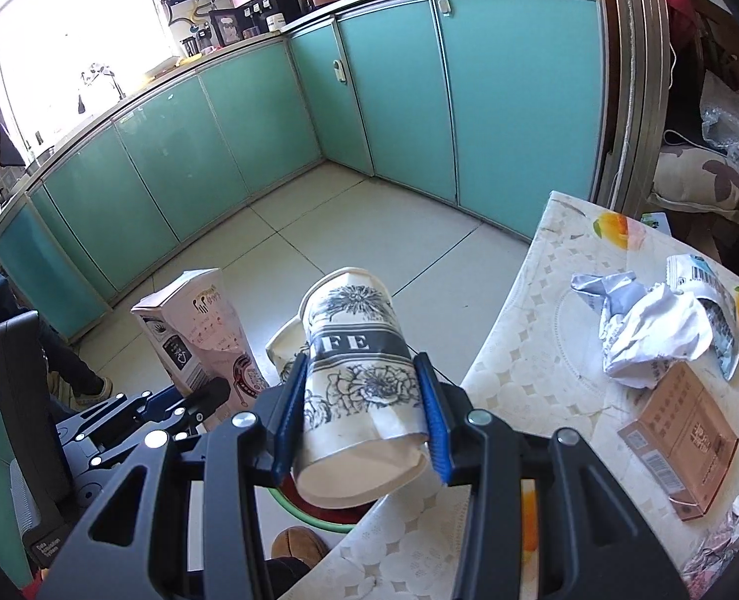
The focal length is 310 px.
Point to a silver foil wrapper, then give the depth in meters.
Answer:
(598, 291), 0.134 meters

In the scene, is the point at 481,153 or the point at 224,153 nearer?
the point at 481,153

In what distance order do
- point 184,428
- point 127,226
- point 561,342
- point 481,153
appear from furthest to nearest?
point 127,226 > point 481,153 > point 561,342 > point 184,428

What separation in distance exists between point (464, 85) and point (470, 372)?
74.3 centimetres

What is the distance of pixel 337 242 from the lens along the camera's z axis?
3.271ft

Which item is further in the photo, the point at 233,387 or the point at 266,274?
the point at 266,274

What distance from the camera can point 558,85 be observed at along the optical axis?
16.33 inches

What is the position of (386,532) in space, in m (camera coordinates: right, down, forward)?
(0.009, 0.110, 0.113)

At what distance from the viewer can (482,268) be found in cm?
79.4

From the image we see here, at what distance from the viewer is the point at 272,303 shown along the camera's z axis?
875mm

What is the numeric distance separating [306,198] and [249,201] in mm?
313

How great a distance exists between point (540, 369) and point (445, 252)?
0.744 metres

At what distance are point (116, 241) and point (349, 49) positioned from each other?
1.214m

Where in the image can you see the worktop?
(539, 320)

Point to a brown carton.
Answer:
(682,444)

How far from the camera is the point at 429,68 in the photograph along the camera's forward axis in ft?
2.053

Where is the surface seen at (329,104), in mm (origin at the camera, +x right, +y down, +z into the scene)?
(-163, -804, 1063)

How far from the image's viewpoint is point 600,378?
134mm

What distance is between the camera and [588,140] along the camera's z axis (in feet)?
1.473

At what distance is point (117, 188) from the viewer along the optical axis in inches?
34.11
